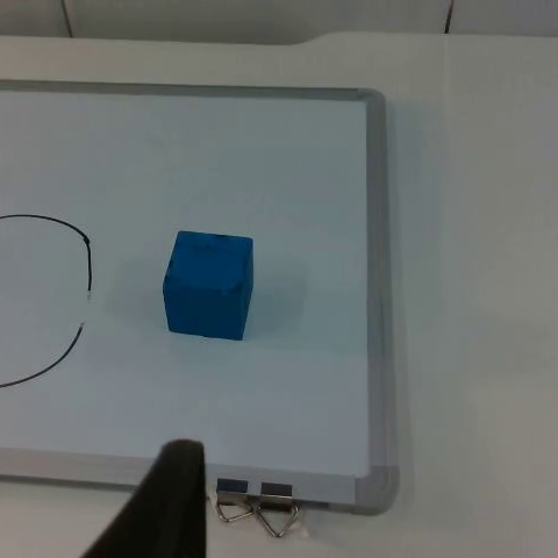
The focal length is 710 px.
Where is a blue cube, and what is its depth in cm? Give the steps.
Pixel: (208, 281)
Edges: (202, 335), (213, 234)
Span in pixels = sqrt((213 - 202)^2 + (335 - 234)^2) = 102 px
Real span: about 6.6 cm
Depth = focal length * real span / span in pixels = 710 * 6.6 / 102 = 45.9 cm
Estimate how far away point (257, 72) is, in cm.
67.5
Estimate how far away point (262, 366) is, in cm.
44.9
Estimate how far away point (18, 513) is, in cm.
40.0
